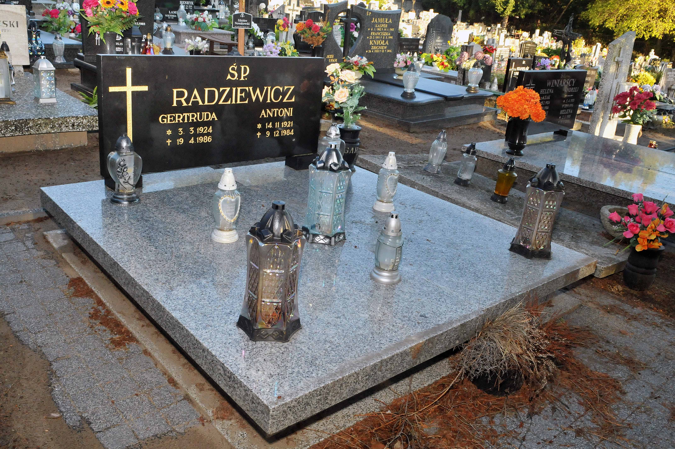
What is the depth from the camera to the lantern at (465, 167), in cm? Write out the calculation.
Edges: (474, 142), (460, 185)
Actual span parallel to the image plane ≈ 26.3 cm
Span in pixels = √((474 - 460)² + (185 - 142)²) = 45 px
Focal length ≈ 470 px
Distance from the camera = focal length · actual span / span in pixels = 470 · 26.3 / 45 = 274.7 cm
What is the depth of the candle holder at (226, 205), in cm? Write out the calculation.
Edges: (228, 167), (225, 243)
Actual span parallel to the image plane ≈ 31.2 cm
Span in pixels = √((228 - 225)² + (243 - 167)²) = 76 px
Distance from the camera = focal length · actual span / span in pixels = 470 · 31.2 / 76 = 192.9 cm
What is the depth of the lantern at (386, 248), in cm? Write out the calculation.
Edges: (391, 212), (387, 284)
Actual span parallel to the image plane ≈ 25.7 cm
Span in pixels = √((391 - 387)² + (284 - 212)²) = 72 px
Distance from the camera = focal length · actual span / span in pixels = 470 · 25.7 / 72 = 167.8 cm
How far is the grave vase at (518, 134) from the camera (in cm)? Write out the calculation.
Edges: (518, 117), (512, 155)
Actual span parallel to the image plane ≈ 23.4 cm
Span in pixels = √((518 - 512)² + (155 - 117)²) = 38 px
Distance from the camera = focal length · actual span / span in pixels = 470 · 23.4 / 38 = 289.4 cm
